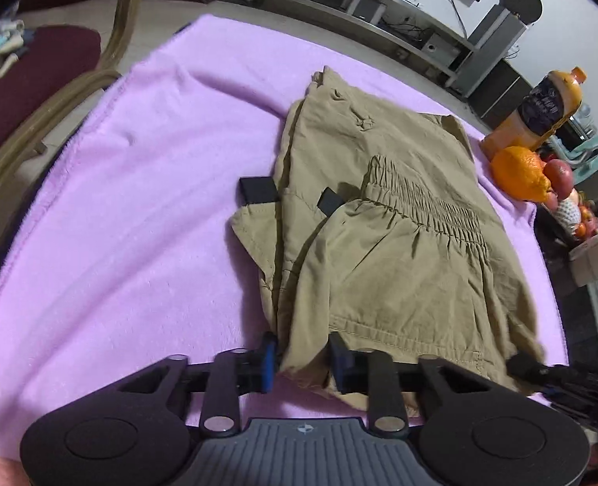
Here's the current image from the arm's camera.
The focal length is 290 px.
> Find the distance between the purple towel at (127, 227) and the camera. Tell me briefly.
Close to 0.165 m.
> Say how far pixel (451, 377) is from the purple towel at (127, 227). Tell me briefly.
Roughly 0.190 m.
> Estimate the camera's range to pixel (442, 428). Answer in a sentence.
It's 0.050 m away.
